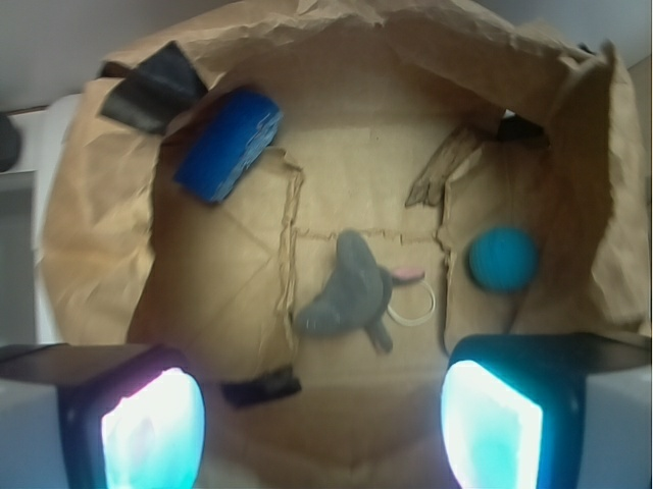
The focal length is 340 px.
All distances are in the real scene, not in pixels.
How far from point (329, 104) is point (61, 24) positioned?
163 millimetres

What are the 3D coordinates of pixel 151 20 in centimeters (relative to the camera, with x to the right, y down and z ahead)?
(-9.0, -12.9, 17.9)

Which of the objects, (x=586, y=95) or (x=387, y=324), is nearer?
(x=586, y=95)

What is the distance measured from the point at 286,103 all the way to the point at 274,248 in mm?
92

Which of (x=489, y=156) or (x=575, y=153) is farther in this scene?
(x=489, y=156)

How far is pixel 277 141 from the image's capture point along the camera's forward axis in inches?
8.76

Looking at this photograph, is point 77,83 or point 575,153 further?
point 77,83

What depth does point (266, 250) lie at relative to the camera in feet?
0.715

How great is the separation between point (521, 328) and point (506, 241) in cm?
5.6

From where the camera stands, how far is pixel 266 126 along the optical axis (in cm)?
19.2

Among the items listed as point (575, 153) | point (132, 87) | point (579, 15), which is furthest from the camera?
point (579, 15)

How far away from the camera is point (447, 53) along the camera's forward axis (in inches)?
6.43

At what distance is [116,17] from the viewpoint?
0.173 m

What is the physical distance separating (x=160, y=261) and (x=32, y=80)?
0.152 metres

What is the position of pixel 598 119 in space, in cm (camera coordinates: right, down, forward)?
(11.2, -5.1, 12.0)

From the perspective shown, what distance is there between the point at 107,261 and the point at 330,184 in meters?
0.145

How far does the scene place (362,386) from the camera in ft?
0.709

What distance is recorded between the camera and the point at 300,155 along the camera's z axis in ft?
0.734

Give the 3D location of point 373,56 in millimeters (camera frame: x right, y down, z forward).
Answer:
(36, -108, 184)

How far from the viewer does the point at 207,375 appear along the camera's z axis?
20.9 cm

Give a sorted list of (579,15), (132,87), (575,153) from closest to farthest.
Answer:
(132,87) < (575,153) < (579,15)

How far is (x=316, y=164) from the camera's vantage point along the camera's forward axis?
0.225 metres

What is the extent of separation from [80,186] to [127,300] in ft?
0.139
